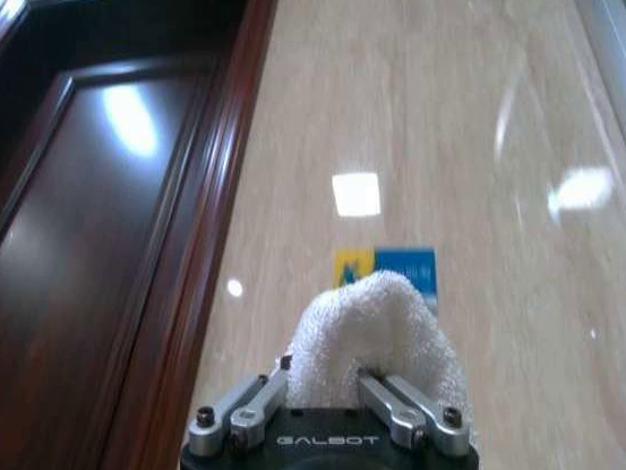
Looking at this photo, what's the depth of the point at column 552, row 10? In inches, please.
23.2
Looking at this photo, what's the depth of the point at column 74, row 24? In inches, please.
39.0
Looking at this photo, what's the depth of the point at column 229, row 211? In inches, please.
21.1
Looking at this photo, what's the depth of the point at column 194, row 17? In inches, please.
36.7
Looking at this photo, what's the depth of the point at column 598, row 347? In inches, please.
14.3
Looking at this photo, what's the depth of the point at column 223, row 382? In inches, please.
16.4
